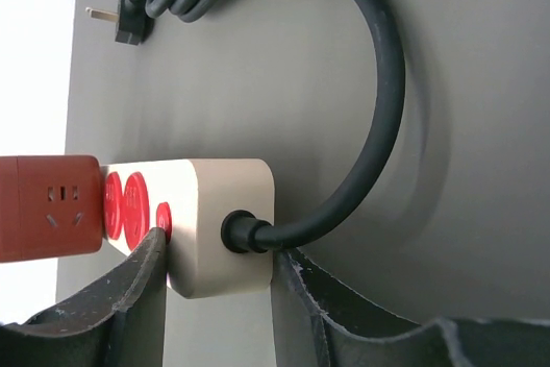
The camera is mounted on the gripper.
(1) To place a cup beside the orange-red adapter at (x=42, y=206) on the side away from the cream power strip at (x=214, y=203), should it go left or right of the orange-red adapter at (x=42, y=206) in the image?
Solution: left
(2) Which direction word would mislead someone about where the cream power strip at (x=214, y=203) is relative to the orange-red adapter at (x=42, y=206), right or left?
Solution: left
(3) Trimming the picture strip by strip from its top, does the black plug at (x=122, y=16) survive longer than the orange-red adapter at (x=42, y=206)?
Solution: no
